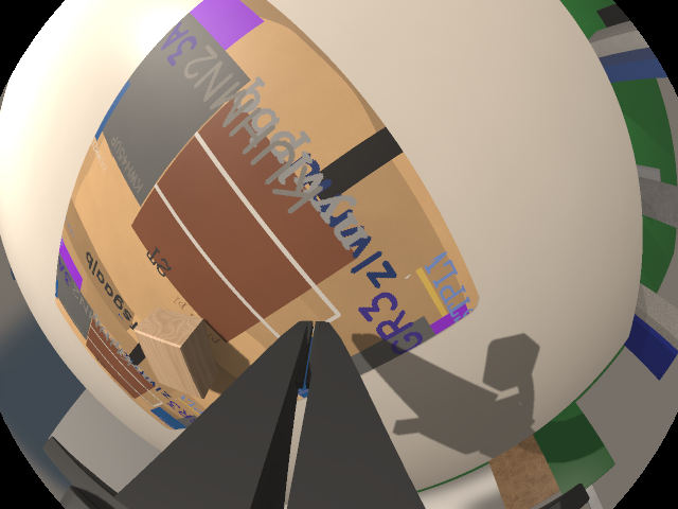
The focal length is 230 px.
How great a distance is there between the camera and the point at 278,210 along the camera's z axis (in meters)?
0.10

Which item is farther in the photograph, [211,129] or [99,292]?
[99,292]

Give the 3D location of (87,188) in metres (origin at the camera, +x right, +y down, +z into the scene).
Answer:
(-0.191, -0.050, 0.096)

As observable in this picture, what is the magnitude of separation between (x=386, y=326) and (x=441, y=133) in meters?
0.11

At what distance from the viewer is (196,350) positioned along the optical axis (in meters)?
0.12

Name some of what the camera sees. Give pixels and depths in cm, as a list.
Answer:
- block (178, 351): 10.1 cm

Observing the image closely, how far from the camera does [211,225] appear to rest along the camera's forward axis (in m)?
0.11

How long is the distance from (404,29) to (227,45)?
8.9cm

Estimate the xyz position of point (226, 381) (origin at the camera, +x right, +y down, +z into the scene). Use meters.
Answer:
(-0.088, 0.099, 0.148)

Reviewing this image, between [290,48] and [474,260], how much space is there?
14.4 cm

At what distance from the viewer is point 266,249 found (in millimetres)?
111

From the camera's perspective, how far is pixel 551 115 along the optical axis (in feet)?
0.27

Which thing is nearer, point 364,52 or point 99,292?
point 364,52

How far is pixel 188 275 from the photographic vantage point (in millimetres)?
117

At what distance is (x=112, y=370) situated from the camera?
0.552 feet

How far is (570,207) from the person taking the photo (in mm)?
100

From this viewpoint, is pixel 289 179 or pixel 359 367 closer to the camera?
pixel 289 179

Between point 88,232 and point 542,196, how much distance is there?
0.33 metres
